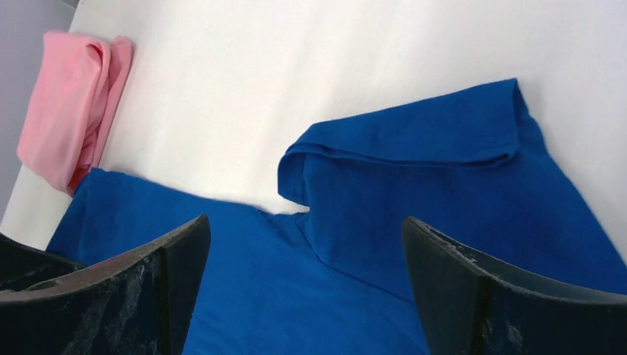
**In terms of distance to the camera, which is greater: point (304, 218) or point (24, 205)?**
point (24, 205)

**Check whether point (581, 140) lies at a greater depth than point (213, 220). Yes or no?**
No.

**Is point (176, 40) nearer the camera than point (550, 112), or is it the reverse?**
point (550, 112)

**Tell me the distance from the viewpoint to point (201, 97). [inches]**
12.5

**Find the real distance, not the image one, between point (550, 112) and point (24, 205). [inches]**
27.7

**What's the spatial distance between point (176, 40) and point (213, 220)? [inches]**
8.8

